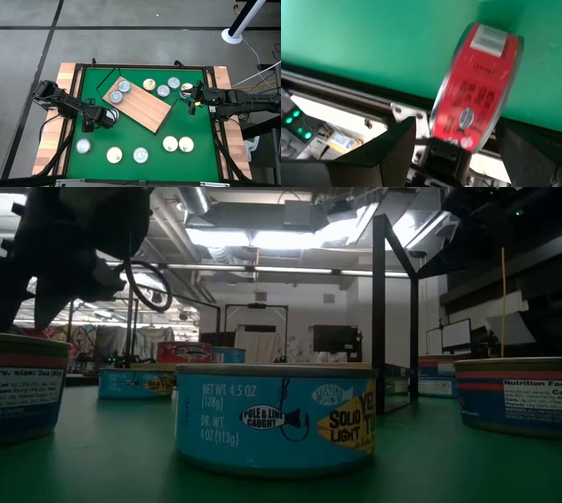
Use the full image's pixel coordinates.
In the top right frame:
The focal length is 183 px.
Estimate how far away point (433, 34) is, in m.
0.17
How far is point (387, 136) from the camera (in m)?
0.08
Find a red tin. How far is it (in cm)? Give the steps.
Location: (476, 85)
Endpoints: (446, 74), (507, 99)
Apparent span = √((507 - 446)² + (99 - 74)²) = 66 px
True span ≈ 3.3 cm
Depth = focal length × true span / apparent span = 183 × 3.3 / 66 = 9.2 cm
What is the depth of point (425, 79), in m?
0.22
